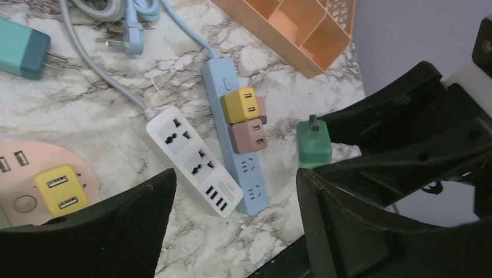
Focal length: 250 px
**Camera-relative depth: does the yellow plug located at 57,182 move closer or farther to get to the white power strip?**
Farther.

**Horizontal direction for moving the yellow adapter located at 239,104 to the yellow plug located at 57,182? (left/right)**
Left.

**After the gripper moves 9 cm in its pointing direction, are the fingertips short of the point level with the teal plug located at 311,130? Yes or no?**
No.

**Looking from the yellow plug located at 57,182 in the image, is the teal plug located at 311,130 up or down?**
Up.

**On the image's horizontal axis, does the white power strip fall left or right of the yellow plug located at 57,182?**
Right.

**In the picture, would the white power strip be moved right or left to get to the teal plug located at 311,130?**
Right.

